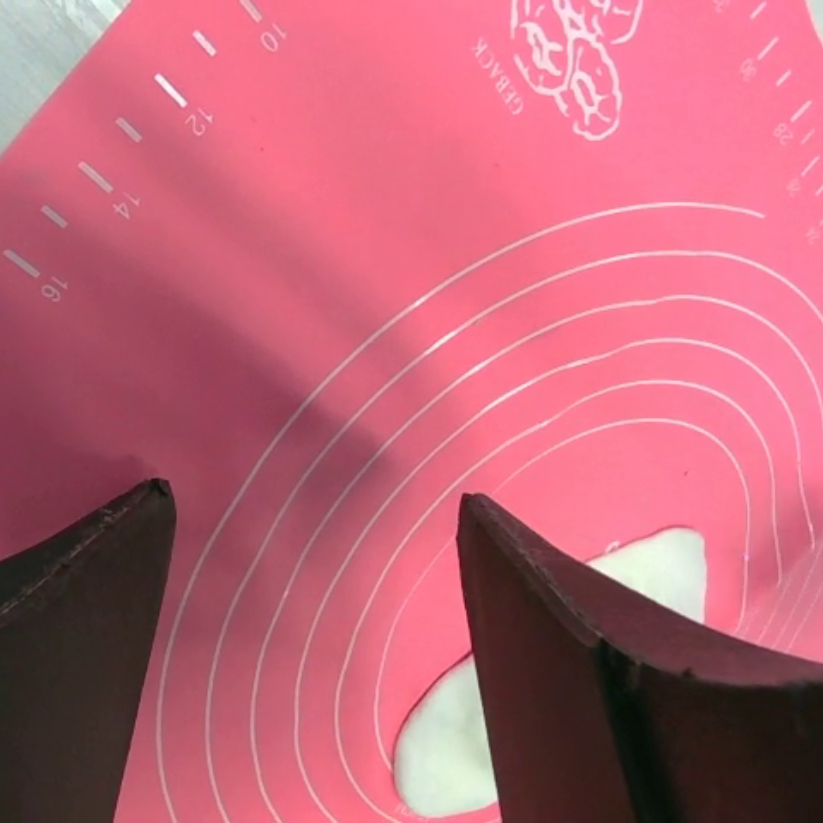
The side of the gripper that the dough at <444, 762> is on is the right.
